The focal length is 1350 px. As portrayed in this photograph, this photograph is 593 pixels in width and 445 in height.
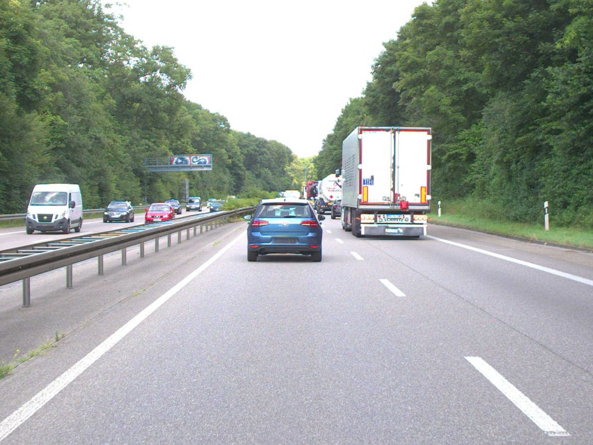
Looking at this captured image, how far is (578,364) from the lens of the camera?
39.8 ft

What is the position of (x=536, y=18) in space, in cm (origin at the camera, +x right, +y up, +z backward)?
(1018, 857, -5696)

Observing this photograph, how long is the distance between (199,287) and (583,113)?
1260 inches

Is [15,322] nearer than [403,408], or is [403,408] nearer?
[403,408]

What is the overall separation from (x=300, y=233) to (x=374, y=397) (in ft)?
64.3

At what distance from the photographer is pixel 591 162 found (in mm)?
53260

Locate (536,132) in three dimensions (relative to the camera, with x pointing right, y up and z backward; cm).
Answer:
(1078, 402, -6043)

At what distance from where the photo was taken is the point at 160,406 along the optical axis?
974 cm

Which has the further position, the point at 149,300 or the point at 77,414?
the point at 149,300

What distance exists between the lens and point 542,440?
841 cm

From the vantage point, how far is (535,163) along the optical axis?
218 ft

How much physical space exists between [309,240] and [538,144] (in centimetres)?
3080

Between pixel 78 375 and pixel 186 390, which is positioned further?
pixel 78 375

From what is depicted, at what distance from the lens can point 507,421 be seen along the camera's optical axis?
9044 millimetres

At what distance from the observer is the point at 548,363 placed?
12338mm

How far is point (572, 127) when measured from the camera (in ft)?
188

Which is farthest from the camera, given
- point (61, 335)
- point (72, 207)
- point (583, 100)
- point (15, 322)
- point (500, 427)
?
point (72, 207)

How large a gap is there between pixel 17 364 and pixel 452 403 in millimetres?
4072

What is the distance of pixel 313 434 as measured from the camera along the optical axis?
337 inches

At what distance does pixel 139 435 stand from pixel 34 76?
67623 mm

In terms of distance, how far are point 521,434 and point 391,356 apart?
4.07 metres

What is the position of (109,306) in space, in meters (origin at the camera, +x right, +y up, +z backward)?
(-2.56, -1.14, -18.46)

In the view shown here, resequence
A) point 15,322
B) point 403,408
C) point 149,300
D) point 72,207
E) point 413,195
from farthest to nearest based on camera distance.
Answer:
point 72,207 > point 413,195 > point 149,300 > point 15,322 > point 403,408
